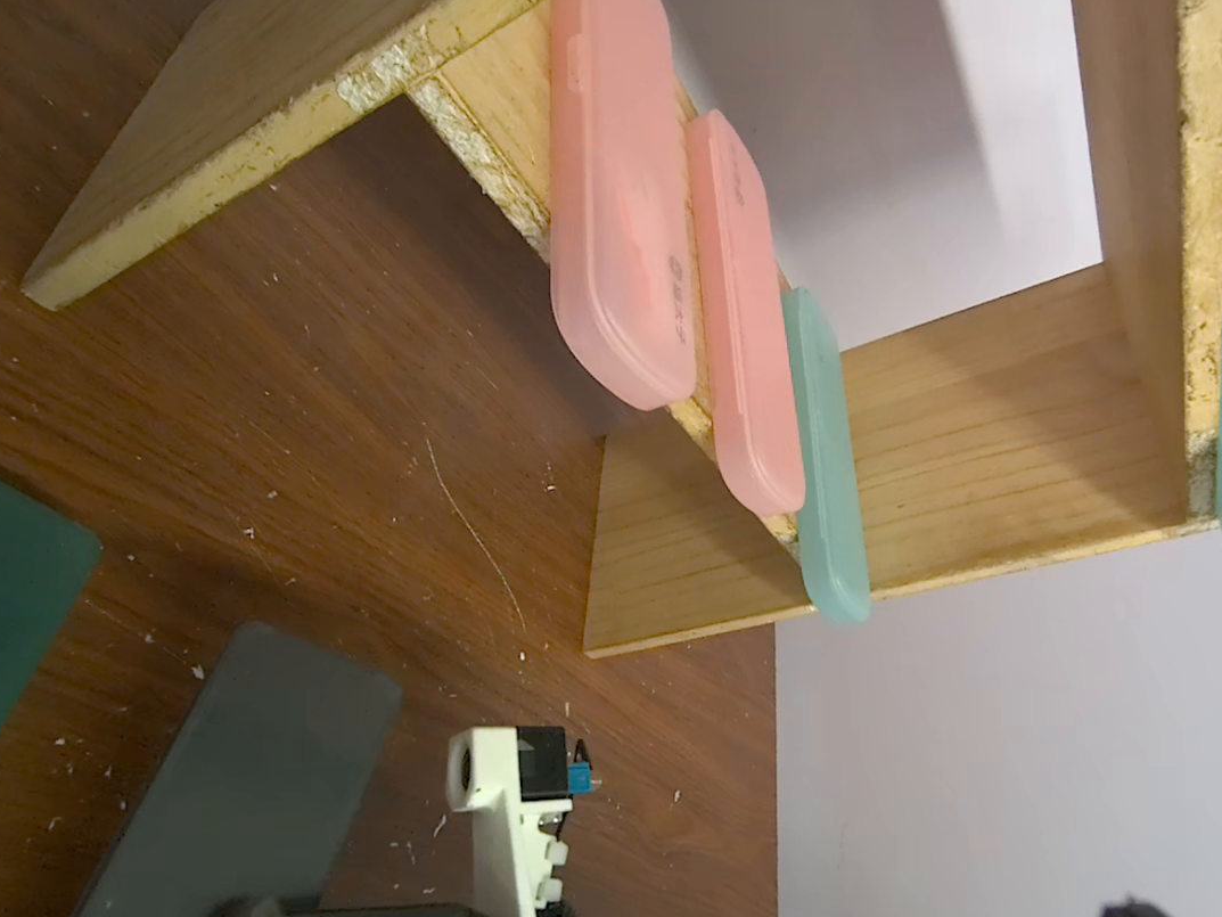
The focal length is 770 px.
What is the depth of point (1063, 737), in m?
0.79
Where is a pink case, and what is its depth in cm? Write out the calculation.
Pixel: (746, 327)
Endpoints: (716, 111), (766, 515)
Span in the image = sqrt((766 - 716)^2 + (515 - 111)^2) = 407 px
True span: about 21.3 cm
Distance from the camera = focal length * true span / span in the image = 770 * 21.3 / 407 = 40.3 cm
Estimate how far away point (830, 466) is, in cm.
47.5
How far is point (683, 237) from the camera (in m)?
0.33
